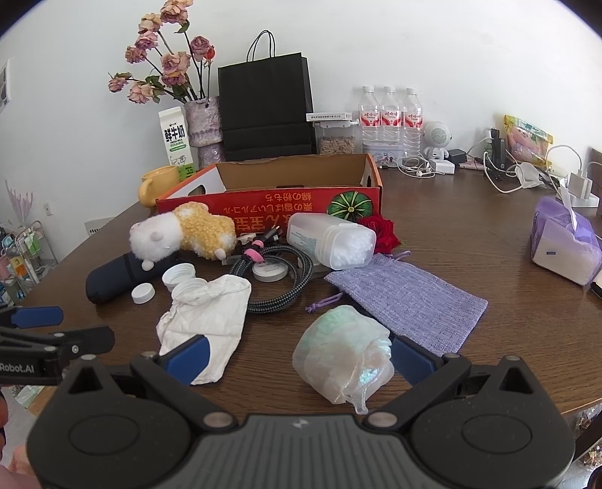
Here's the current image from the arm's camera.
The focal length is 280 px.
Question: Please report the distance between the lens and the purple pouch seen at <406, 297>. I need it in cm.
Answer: Approximately 24.8 centimeters.

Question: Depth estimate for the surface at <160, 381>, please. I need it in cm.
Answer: Approximately 6.8 centimeters.

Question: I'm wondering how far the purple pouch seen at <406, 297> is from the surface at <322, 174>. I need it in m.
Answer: Approximately 0.379 meters.

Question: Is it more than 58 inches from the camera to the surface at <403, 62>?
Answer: No.

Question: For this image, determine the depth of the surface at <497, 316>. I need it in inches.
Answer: Approximately 8.8 inches.

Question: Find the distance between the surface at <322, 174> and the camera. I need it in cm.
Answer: Approximately 54.9 centimeters.

